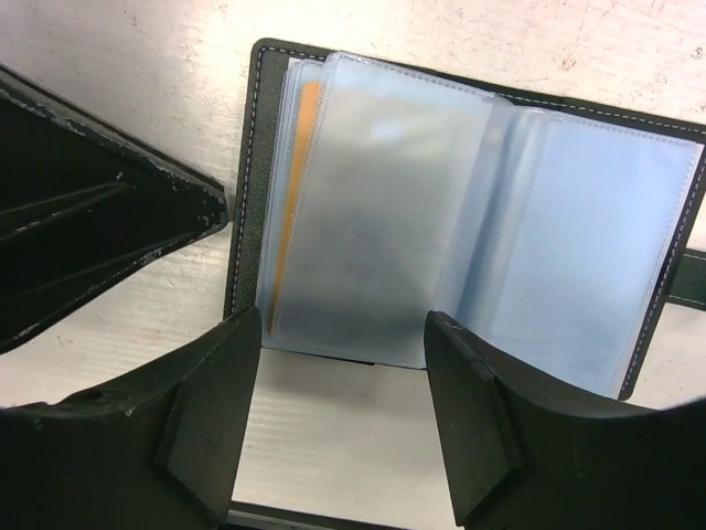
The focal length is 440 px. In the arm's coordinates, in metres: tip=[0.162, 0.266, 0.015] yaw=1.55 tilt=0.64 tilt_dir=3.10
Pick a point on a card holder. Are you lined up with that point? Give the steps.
Card holder: pixel (531, 223)
Going straight down, the gripper lands at: (342, 317)
Offset right in the image ≈ 0.064 m
Offset up in the image ≈ 0.032 m
Image right, in the arm's axes = (cos(yaw), sin(yaw)) = (cos(1.55), sin(1.55)) = (0.021, 1.000)
Image up, in the arm's axes = (-sin(yaw), cos(yaw)) = (-1.000, 0.021)
Move = offset right × image right + offset up × image up = 0.064 × (0.021, 1.000) + 0.032 × (-1.000, 0.021) = (-0.031, 0.065) m
Goal = tip + move = (0.162, 0.266) + (-0.031, 0.065) = (0.131, 0.331) m
Length of the move = √((-0.031)² + 0.065²) = 0.072 m
Lined up (within 0.02 m)? 0.072 ≥ 0.02, so no
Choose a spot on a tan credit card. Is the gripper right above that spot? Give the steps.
Tan credit card: pixel (310, 91)
Going straight down, the gripper lands at: (342, 317)
Offset right in the image ≈ -0.011 m
Offset up in the image ≈ 0.074 m
Image right, in the arm's axes = (cos(yaw), sin(yaw)) = (cos(1.55), sin(1.55)) = (0.021, 1.000)
Image up, in the arm's axes = (-sin(yaw), cos(yaw)) = (-1.000, 0.021)
Move = offset right × image right + offset up × image up = -0.011 × (0.021, 1.000) + 0.074 × (-1.000, 0.021) = (-0.074, -0.009) m
Goal = tip + move = (0.162, 0.266) + (-0.074, -0.009) = (0.088, 0.257) m
Length of the move = √((-0.074)² + (-0.009)²) = 0.075 m
Lined up (within 0.02 m)? 0.075 ≥ 0.02, so no
